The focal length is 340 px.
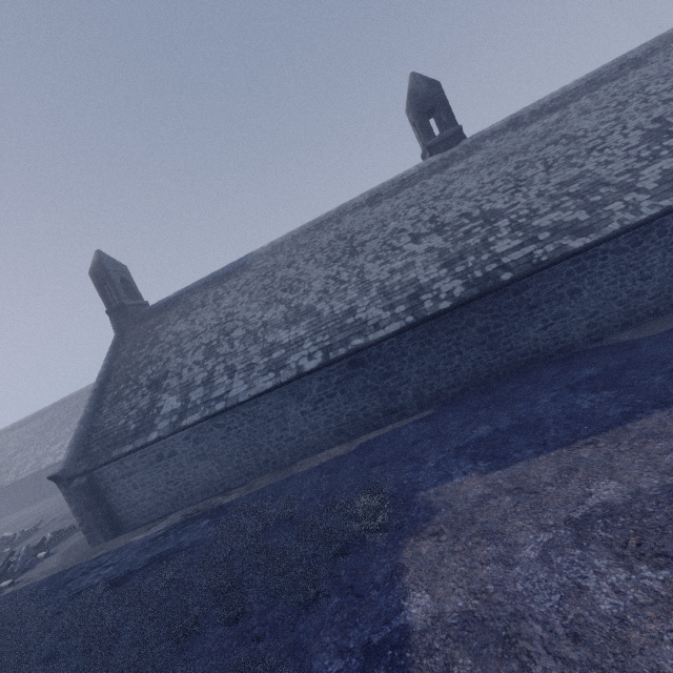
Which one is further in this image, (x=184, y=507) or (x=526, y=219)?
(x=184, y=507)

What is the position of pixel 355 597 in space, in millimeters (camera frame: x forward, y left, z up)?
(5285, -306, -4104)

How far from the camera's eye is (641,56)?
14406 mm

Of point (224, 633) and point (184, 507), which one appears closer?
point (224, 633)

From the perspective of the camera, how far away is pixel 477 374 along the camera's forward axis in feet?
35.7

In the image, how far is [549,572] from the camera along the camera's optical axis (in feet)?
14.1

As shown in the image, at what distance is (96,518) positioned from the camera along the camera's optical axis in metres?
13.1

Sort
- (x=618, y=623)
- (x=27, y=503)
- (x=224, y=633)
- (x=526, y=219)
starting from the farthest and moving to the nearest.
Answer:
(x=27, y=503) > (x=526, y=219) > (x=224, y=633) > (x=618, y=623)

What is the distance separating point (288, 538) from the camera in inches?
278

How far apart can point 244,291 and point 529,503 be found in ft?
45.1

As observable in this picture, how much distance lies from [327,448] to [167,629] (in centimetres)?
656

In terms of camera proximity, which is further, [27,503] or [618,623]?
[27,503]

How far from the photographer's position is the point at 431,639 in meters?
4.17

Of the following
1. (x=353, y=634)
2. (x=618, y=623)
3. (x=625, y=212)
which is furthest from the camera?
(x=625, y=212)

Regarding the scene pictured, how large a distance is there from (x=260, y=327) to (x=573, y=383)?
10706 millimetres

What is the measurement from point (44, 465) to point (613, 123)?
160ft

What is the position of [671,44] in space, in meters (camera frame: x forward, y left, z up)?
(14.05, -13.99, 12.19)

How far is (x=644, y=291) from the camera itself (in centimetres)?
997

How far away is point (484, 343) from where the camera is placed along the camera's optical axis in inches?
423

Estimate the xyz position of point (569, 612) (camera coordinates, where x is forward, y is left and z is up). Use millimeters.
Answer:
(3785, -2620, -3105)

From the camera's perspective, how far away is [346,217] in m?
16.5

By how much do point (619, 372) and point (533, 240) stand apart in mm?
4794

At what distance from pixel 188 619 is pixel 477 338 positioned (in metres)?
9.96
